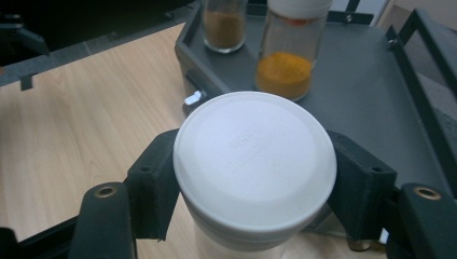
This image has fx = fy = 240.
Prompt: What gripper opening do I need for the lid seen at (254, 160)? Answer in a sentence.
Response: Edge to edge, the lid seen at (254, 160) spans 5.8 centimetres.

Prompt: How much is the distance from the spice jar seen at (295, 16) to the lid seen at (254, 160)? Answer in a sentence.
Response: A straight line from the spice jar seen at (295, 16) to the lid seen at (254, 160) would be 17.0 centimetres long.

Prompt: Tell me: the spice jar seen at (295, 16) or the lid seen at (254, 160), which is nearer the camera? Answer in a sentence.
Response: Looking at the spice jar seen at (295, 16) and the lid seen at (254, 160), what sits nearer the lens is the lid.

